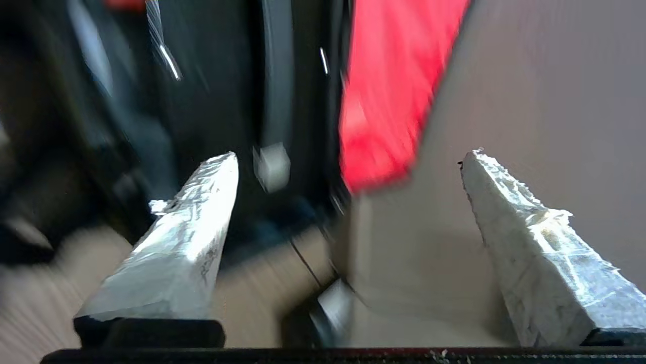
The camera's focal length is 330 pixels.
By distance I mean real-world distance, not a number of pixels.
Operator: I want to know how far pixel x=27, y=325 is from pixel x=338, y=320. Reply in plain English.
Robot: It's about 0.507 meters.
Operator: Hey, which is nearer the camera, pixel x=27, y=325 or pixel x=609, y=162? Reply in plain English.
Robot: The closer one is pixel x=27, y=325.
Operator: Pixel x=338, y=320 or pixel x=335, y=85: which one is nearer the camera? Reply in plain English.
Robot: Pretty sure it's pixel x=335, y=85.
